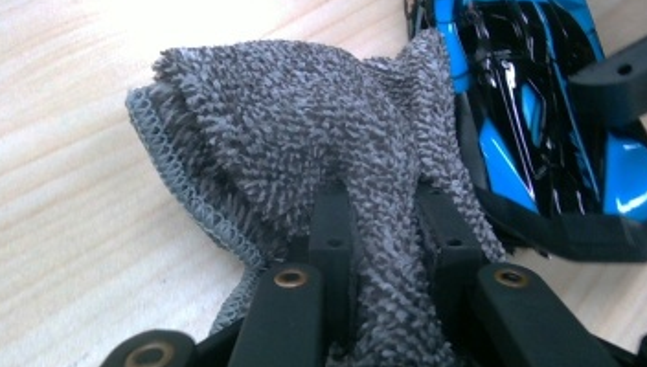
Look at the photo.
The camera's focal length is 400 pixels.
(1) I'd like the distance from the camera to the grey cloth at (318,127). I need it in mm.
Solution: about 84 millimetres
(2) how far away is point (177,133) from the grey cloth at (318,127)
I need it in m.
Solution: about 0.032 metres
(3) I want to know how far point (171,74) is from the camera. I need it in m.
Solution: about 0.086 metres
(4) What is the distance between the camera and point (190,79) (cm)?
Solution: about 8.5 centimetres
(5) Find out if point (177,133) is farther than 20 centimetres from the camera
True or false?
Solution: false
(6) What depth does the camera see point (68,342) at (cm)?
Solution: about 10.7 centimetres
